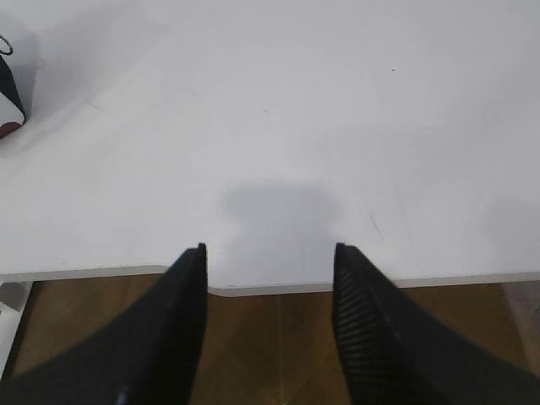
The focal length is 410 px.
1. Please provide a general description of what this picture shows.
The picture shows two dark gripper fingers in front of a mostly bare, pale work surface, with a brown floor below and a partly visible object at the left edge.
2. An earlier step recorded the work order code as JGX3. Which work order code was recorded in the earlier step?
The code JGX3
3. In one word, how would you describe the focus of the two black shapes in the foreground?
Blurry
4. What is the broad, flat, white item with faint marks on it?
It is a tabletop.
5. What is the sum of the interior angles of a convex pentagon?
The interior angles of a convex pentagon sum to 540 degrees.
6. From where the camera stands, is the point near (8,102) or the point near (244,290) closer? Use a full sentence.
Of the two, the point near (8,102) and the point near (244,290), the one nearest the camera is the point near (244,290).
